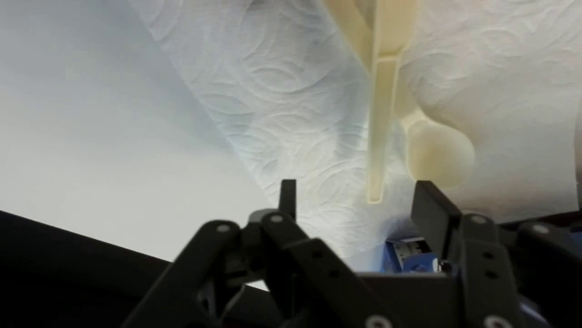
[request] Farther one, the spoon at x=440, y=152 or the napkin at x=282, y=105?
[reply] The spoon sits farther back.
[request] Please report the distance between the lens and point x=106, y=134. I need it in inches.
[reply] The camera is 6.4in from point x=106, y=134.
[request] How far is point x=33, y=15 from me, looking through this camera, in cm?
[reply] Roughly 12.5cm.
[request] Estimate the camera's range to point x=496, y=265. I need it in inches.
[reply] Roughly 3.6in.
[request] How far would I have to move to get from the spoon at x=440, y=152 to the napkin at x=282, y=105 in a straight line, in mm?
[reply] They're about 92mm apart.
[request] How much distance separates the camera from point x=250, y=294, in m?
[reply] Point x=250, y=294 sits about 0.689m away.
